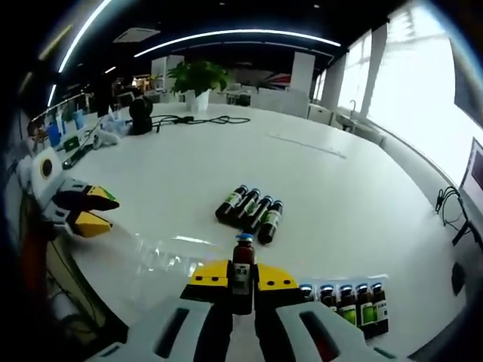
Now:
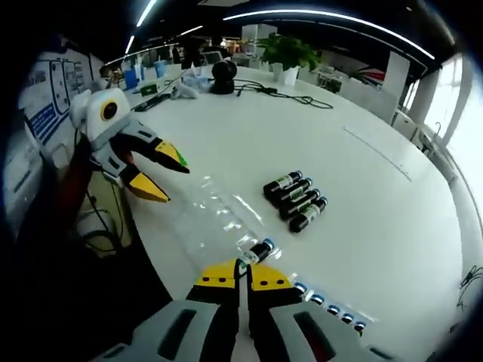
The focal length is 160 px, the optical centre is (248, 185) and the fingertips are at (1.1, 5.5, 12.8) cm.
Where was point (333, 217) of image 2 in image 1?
[294, 214]
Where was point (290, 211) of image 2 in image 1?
[253, 225]
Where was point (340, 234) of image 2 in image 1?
[308, 226]
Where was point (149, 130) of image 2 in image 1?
[81, 182]
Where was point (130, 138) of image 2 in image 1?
[68, 193]
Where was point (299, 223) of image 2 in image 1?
[267, 232]
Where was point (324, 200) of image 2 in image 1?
[279, 203]
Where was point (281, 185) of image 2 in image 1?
[232, 204]
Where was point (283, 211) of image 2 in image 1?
[246, 228]
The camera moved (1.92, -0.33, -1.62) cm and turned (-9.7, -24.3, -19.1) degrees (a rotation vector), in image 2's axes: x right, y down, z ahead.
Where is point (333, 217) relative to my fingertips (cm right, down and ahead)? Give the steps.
In image 1: (294, 214)
Lens distortion: too large to triangulate
Depth ≈ 20.6 cm
Right of the camera ≈ 12.3 cm
Down from the camera ≈ 4.7 cm
From the fingertips = (right, down, depth) − fingertips = (12.3, 4.7, 20.6) − (1.1, 5.5, 12.8) = (11.2, -0.8, 7.8) cm
Is that point where the fingertips would close? no
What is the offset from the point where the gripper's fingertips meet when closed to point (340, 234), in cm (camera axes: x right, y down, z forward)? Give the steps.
In image 1: (308, 226)
Lens distortion: too large to triangulate
Depth ≈ 18.7 cm
Right of the camera ≈ 12.7 cm
Down from the camera ≈ 6.8 cm
From the fingertips = (right, down, depth) − fingertips = (12.7, 6.8, 18.7) − (1.1, 5.5, 12.8) = (11.6, 1.3, 5.9) cm
Is that point where the fingertips would close? no
